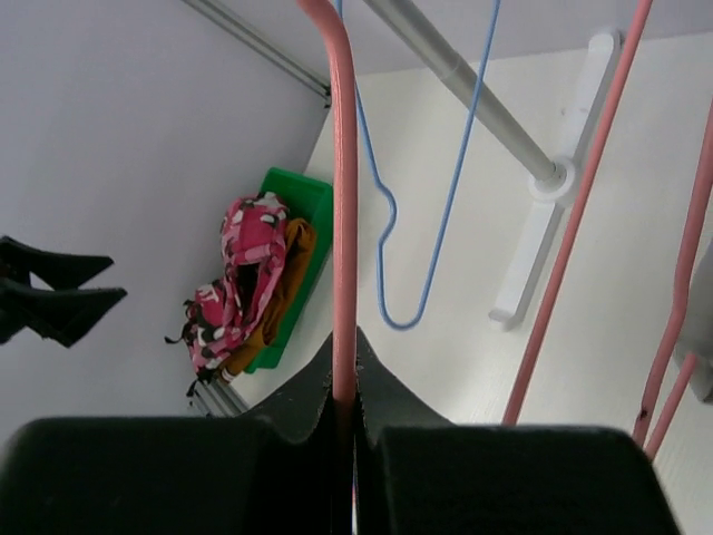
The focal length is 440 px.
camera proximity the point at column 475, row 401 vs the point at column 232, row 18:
The point at column 475, row 401.
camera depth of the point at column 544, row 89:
568mm.
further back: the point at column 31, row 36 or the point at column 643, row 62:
The point at column 31, row 36.
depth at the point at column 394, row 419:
75mm.
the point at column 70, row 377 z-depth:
858mm.
